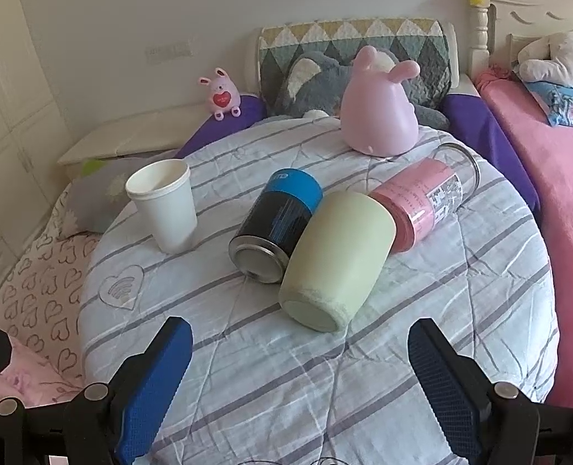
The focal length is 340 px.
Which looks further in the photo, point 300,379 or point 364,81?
point 364,81

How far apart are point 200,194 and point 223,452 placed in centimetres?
33.9

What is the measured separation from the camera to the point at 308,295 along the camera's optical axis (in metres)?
0.24

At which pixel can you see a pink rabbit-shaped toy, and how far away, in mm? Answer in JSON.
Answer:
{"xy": [380, 116], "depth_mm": 423}

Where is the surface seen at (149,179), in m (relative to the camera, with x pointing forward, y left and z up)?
(0.365, 0.156, 0.060)

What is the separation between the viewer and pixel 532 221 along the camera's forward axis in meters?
0.32

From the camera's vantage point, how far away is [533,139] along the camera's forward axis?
27.31 inches

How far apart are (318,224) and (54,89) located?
2.16 metres

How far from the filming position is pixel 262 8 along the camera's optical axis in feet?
3.72

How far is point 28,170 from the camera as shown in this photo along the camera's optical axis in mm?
1554

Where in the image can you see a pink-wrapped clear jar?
(422, 204)

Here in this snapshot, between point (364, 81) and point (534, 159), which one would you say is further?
point (534, 159)

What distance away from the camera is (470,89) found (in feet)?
3.10

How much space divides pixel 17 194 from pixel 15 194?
1.5 centimetres

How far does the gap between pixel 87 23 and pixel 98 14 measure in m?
0.10

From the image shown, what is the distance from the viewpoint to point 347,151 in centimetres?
48.4

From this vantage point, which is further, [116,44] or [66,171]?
[66,171]

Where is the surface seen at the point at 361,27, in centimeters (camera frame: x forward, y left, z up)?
(100.9, -25.4, 71.1)

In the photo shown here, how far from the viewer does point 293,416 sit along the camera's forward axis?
8.87 inches

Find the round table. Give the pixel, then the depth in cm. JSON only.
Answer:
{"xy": [305, 409], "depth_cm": 22.7}

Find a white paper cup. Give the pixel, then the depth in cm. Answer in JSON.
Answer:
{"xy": [164, 210], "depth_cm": 33.9}
